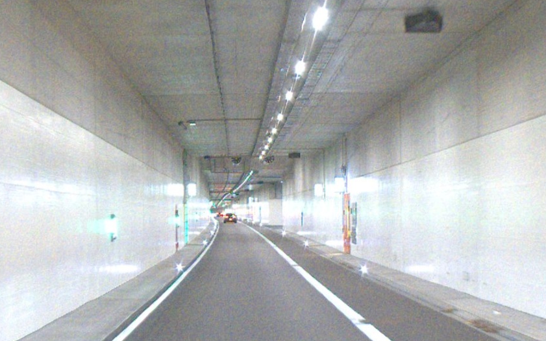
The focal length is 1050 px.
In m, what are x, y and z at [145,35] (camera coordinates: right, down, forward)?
(-2.51, -2.53, 20.73)

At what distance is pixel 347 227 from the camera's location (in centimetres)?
4446

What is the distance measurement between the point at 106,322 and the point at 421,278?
12.1 meters

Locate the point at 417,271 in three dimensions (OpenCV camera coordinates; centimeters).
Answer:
(389, 260, 2802)

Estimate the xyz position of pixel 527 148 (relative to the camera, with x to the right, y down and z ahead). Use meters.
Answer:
(4.18, -0.35, 17.24)

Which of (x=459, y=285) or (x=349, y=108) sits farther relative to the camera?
(x=349, y=108)

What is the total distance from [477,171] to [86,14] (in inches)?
323

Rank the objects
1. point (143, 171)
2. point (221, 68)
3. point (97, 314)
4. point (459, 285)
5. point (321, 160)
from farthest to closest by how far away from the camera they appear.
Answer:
point (321, 160) → point (143, 171) → point (221, 68) → point (459, 285) → point (97, 314)

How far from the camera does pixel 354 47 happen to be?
75.2 ft

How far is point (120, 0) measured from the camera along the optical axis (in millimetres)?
17374

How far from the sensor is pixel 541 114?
54.1 feet

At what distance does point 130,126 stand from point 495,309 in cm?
1252

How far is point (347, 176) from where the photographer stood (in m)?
45.0

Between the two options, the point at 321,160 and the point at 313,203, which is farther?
the point at 313,203

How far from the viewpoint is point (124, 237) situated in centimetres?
2487

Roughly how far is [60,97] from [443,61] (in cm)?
1071

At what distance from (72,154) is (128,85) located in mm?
9706

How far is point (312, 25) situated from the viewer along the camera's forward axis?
65.1ft

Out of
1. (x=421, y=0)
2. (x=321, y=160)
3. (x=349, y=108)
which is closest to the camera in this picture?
(x=421, y=0)

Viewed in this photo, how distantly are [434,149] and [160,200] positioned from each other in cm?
1373

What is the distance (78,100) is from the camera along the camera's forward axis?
1817 centimetres

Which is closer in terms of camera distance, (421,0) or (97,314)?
(97,314)

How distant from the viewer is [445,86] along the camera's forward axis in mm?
24074
